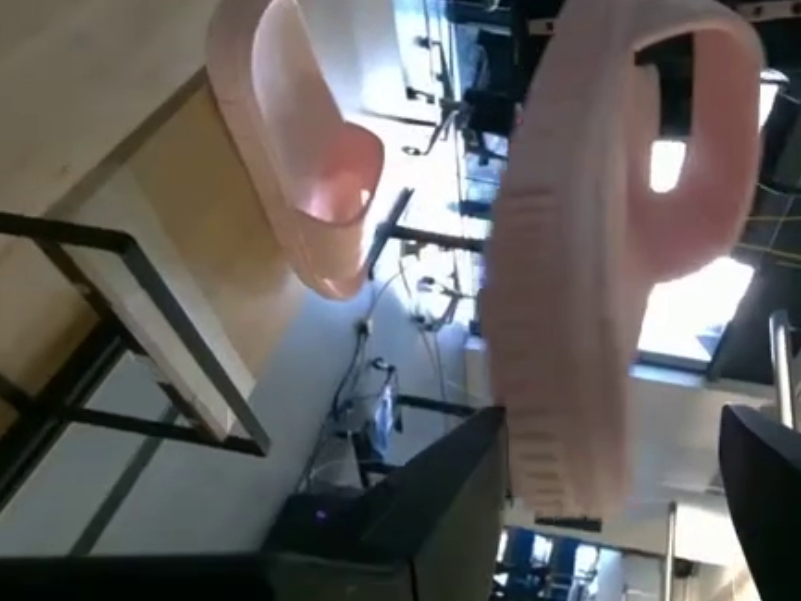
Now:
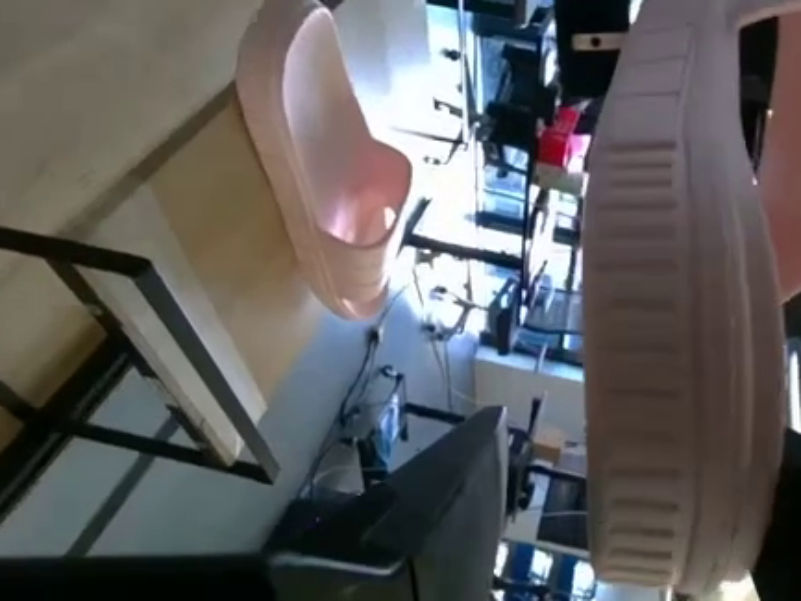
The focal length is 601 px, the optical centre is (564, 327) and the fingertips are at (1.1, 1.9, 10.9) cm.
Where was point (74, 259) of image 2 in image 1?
[62, 239]
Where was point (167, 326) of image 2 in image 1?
[155, 302]
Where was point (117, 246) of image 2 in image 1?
[102, 224]
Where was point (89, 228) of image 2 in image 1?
[74, 209]
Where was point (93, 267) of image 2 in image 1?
[80, 245]
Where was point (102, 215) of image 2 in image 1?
[85, 196]
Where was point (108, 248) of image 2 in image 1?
[93, 226]
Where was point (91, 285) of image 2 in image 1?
[79, 265]
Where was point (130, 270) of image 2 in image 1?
[116, 247]
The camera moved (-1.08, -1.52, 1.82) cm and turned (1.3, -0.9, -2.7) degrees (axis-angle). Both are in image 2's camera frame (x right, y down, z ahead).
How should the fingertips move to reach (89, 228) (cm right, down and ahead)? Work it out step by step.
Match in image 1: (74, 209)
Lens distortion: small
With the camera's turn undone = (74, 209) rotated by (-1.3, 0.9, 2.7) degrees = (97, 202)
Shift in y = 202 - 228 = -26 px
Pixels from centre = 202 - 327 = -125 px
Depth = (focal length * move down - pixels from centre * move ahead) / shift = (601 * (-1.52) - (-125) * 1.82) / (-26) = (-913.52 - (-227.5)) / (-26) = -686.02 / (-26) = 26.4 cm
Right of the camera ≈ -21.2 cm
Down from the camera ≈ -4.4 cm
Offset = (right, down, depth) - fingertips = (-21.2, -4.4, 26.4) - (1.1, 1.9, 10.9) = (-22.3, -6.3, 15.5) cm
Between the fingers? no
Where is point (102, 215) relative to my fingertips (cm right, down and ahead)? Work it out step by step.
Match in image 1: (85, 196)
Lens distortion: small
With the camera's turn undone = (85, 196) rotated by (-1.3, 0.9, 2.7) degrees = (109, 190)
Shift in y = 190 - 215 = -25 px
Pixels from centre = 190 - 327 = -137 px
Depth = (focal length * move down - pixels from centre * move ahead) / shift = (601 * (-1.52) - (-137) * 1.82) / (-25) = (-913.52 - (-249.34)) / (-25) = -664.18 / (-25) = 26.6 cm
Right of the camera ≈ -20.8 cm
Down from the camera ≈ -5.1 cm
Offset = (right, down, depth) - fingertips = (-20.8, -5.1, 26.6) - (1.1, 1.9, 10.9) = (-21.9, -7.0, 15.7) cm
Between the fingers? no
